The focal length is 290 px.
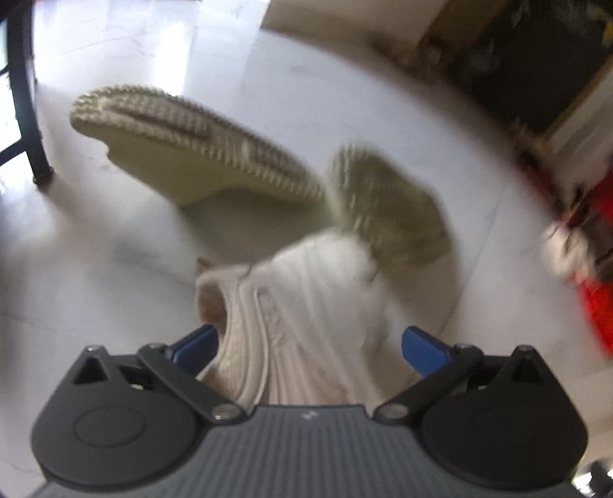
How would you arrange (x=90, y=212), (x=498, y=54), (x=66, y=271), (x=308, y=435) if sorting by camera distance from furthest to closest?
(x=498, y=54), (x=90, y=212), (x=66, y=271), (x=308, y=435)

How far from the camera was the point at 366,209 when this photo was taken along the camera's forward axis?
194mm

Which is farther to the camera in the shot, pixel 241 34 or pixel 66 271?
pixel 241 34

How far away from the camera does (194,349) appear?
106 millimetres

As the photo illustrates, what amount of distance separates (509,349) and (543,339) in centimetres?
14.3

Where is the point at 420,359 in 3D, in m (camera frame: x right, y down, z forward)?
(0.050, 0.044, 0.115)

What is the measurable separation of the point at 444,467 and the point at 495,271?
1.399 ft

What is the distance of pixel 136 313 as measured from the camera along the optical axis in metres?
0.176

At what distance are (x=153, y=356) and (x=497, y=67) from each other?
245.9cm

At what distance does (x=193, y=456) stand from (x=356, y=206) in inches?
6.82

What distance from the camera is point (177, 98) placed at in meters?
0.209

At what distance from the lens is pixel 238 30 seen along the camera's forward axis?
0.532 m

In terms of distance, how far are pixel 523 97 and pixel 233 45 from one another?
2.130 metres

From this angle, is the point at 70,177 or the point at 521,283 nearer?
the point at 70,177

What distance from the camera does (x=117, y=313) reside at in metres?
0.169

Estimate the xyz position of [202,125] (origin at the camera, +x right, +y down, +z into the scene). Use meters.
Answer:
(-0.088, -0.114, 0.208)

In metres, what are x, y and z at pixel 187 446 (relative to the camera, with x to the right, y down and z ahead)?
(-0.025, 0.038, 0.045)

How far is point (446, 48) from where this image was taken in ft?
4.639

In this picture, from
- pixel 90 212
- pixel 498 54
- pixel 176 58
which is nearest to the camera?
pixel 90 212

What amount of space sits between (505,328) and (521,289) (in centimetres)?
12.6

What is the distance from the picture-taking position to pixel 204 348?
0.115 metres

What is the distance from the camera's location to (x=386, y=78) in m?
0.678

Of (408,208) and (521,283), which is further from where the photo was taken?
(521,283)
